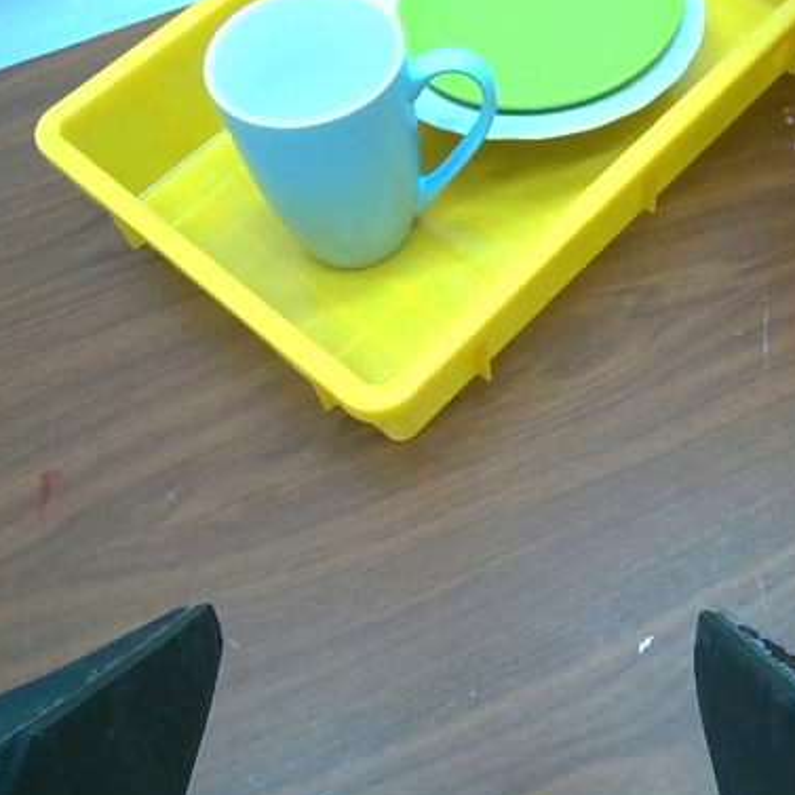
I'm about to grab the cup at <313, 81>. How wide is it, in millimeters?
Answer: 114
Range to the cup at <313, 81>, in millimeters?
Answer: 354
